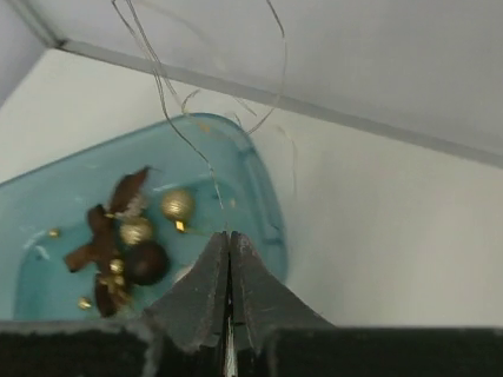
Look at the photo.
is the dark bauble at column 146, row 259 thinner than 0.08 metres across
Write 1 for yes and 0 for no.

1

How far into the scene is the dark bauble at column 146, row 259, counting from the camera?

18.6 inches from the camera.

